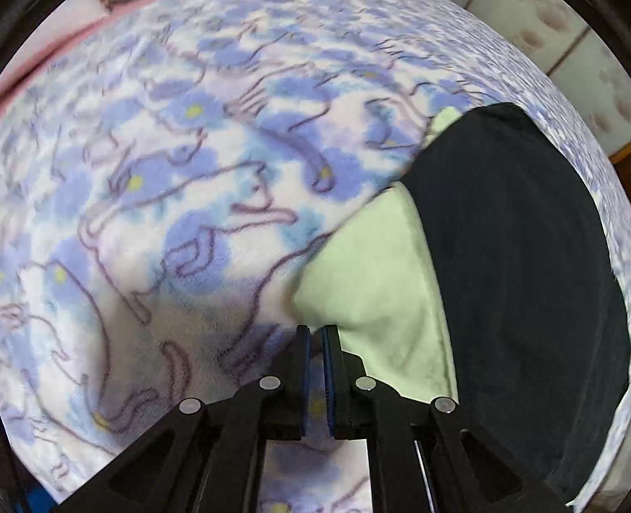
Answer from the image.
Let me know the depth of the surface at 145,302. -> roughly 0.11 meters
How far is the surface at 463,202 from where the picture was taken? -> roughly 0.15 meters
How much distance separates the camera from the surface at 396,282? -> roughly 0.13 meters
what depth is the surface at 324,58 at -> roughly 0.20 meters
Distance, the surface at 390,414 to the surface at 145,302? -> roughly 0.12 meters
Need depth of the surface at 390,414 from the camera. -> roughly 0.06 meters
